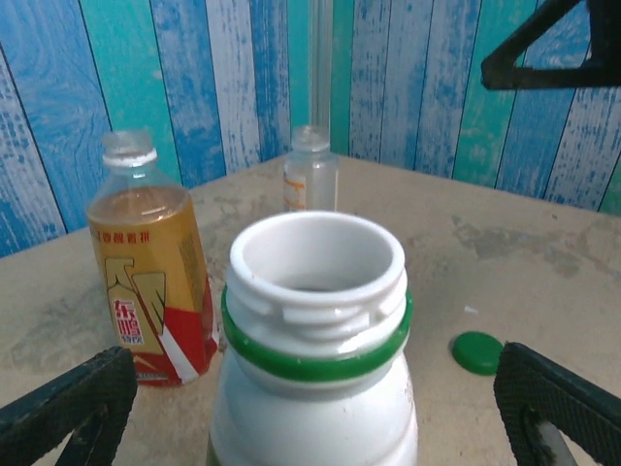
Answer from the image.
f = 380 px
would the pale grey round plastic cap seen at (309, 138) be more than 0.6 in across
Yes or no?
Yes.
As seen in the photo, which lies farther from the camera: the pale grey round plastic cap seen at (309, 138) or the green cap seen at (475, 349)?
The pale grey round plastic cap, by depth.
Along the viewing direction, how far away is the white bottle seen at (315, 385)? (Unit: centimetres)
6.8 cm from the camera.
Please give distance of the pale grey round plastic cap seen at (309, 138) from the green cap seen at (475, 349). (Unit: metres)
It comes to 0.245 m.
